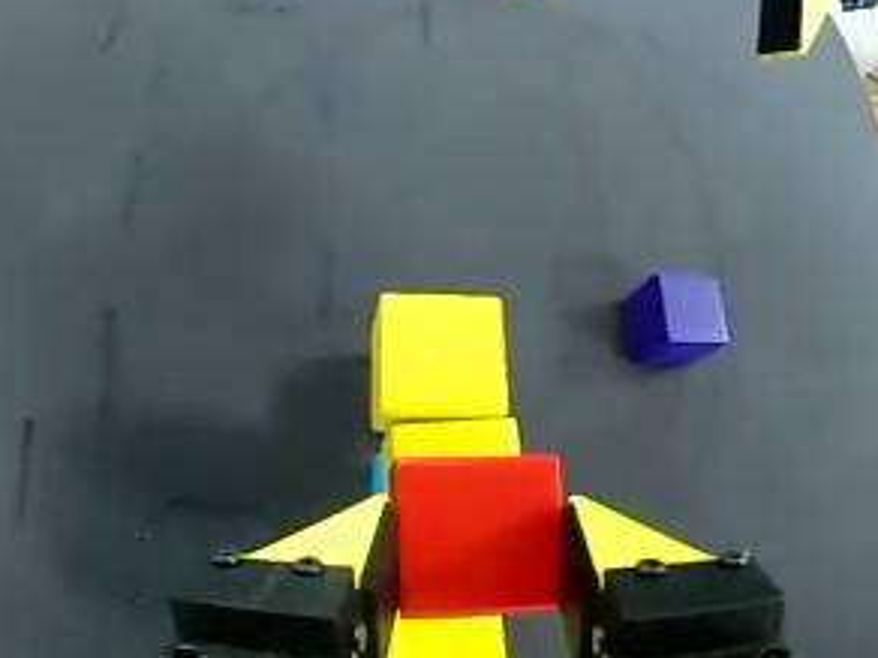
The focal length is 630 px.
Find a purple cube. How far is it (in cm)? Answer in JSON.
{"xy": [672, 313], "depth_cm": 24.4}
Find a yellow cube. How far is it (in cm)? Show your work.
Position in the image: (437, 359)
Opposite edges: (371, 360), (506, 360)
Size in pixels = 506 − 371 = 135 px
True size ≈ 3.3 cm
Distance = focal length × true size / size in pixels = 630 × 3.3 / 135 = 15.4 cm
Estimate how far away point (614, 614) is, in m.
0.07
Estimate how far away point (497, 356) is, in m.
0.15
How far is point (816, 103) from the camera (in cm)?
38.4
